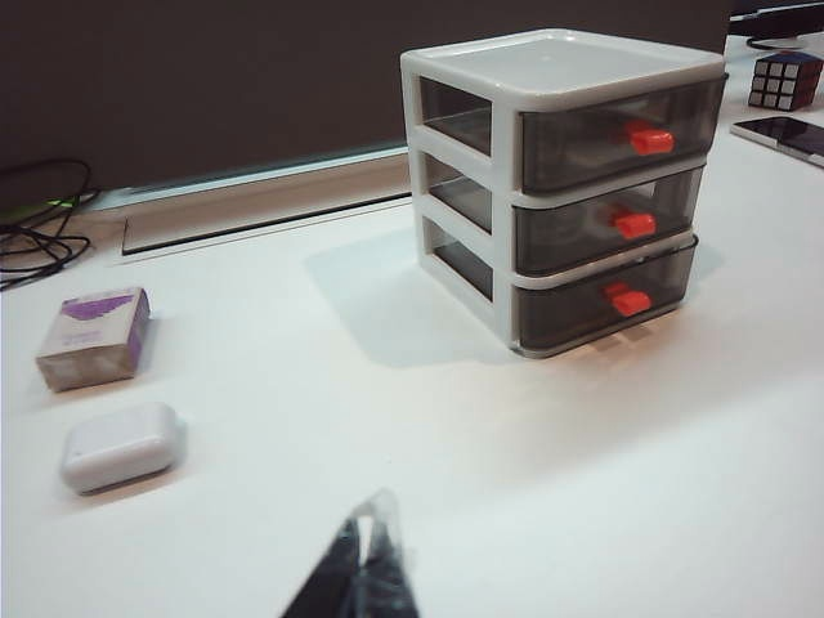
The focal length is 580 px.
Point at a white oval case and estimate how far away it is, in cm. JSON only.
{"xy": [122, 446], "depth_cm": 30.2}
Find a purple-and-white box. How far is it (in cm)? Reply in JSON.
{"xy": [94, 335], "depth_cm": 37.9}
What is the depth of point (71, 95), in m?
0.572
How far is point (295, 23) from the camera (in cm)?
60.0
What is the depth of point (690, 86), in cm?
31.4
